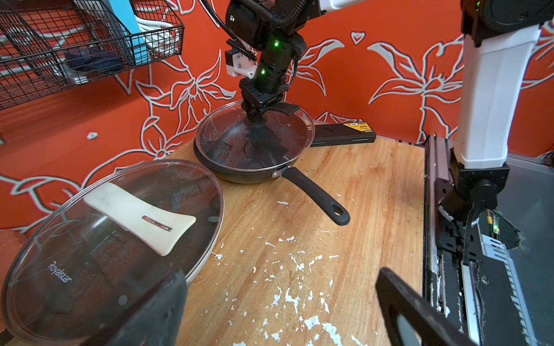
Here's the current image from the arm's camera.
### i need the depth for the spot at pixel 180,43
Give it in meters. Tell me briefly.
0.434 m.

### From this vantage point, how far off is the spot at pixel 207,77? Give it in meters. Tell me briefly.
Maybe 0.709 m.

### Roughly how far is the spot at pixel 240,308 from the spot at pixel 430,277 in the actual scene? Give it in meters. Tell me briefly.
Somewhere around 0.331 m.

### Is the spot at pixel 329,257 or is the spot at pixel 356,86 the farther one from the camera? Tell me briefly.
Probably the spot at pixel 356,86.

### Estimate depth: the spot at pixel 430,277. Give it in meters. Tell me briefly.
Roughly 0.340 m from the viewpoint.

### How far does the spot at pixel 240,308 lie from the point of view of this shot? Give it in meters. Tell me briefly.
That's 0.315 m.

### Depth to the spot at pixel 508,295, please. Give it in meters. Tell me briefly.
Its depth is about 0.312 m.

